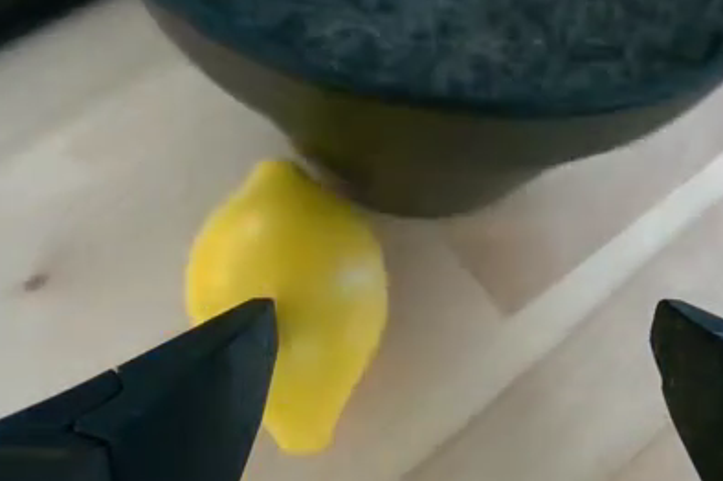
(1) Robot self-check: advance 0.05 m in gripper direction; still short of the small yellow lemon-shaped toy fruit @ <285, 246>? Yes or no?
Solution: No
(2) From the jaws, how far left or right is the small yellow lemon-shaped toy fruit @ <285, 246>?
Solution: It's 0.039 m to the left.
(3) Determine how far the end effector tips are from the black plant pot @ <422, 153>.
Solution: Approximately 0.040 m.
